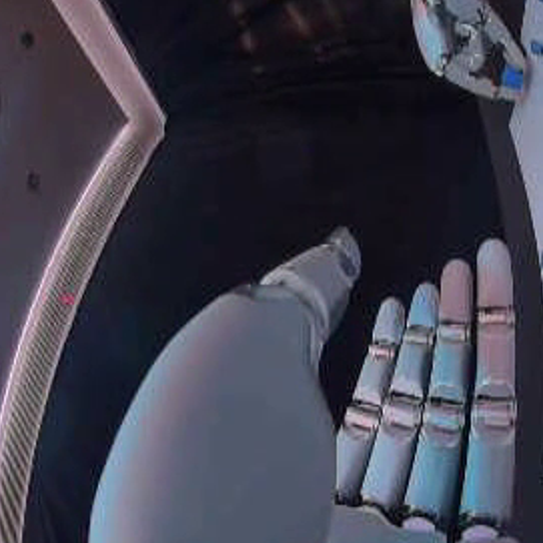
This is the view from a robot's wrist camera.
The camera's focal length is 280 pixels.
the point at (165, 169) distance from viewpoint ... 1.51 m
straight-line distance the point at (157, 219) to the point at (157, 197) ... 0.16 m
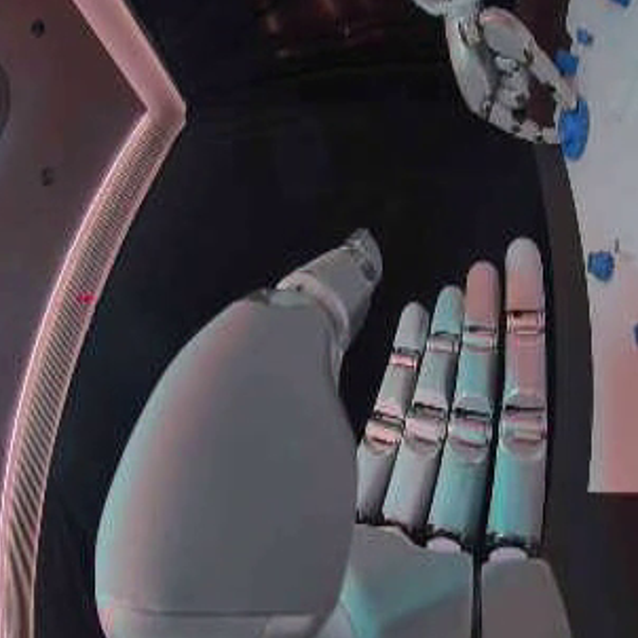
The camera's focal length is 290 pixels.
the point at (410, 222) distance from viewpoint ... 0.73 m
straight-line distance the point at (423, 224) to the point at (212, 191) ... 0.88 m
